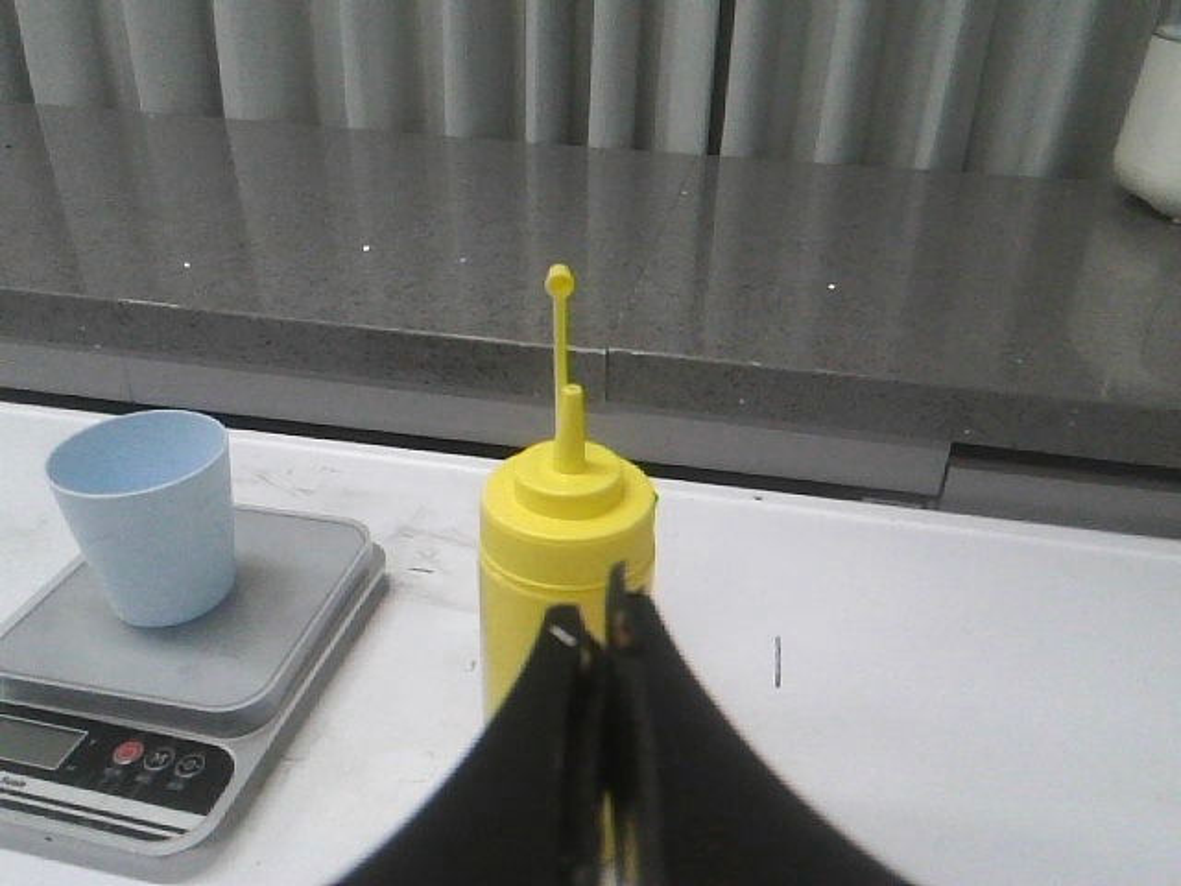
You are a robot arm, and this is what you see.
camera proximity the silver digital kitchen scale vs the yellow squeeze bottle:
the yellow squeeze bottle
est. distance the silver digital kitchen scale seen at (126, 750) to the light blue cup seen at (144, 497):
11 cm
